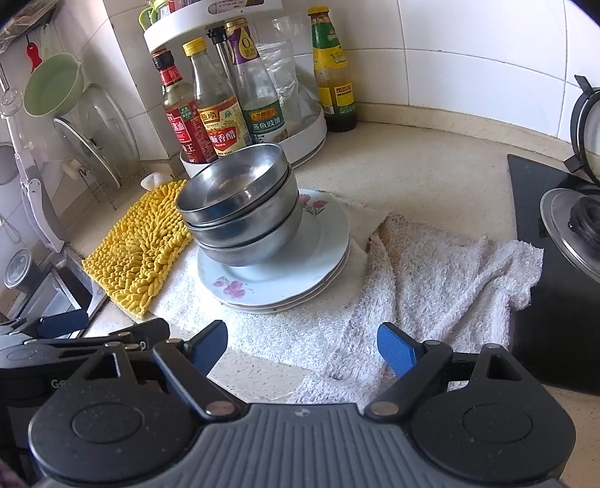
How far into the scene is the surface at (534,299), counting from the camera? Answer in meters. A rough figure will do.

It's about 0.19 m away.

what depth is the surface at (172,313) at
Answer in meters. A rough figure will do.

I'd say 0.29 m.

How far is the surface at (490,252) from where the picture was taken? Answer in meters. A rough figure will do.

Looks like 0.25 m.

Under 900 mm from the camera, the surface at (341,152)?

Yes.

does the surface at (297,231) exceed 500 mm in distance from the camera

No.

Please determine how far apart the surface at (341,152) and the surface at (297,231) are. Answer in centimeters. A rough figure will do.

Somewhere around 26 cm.

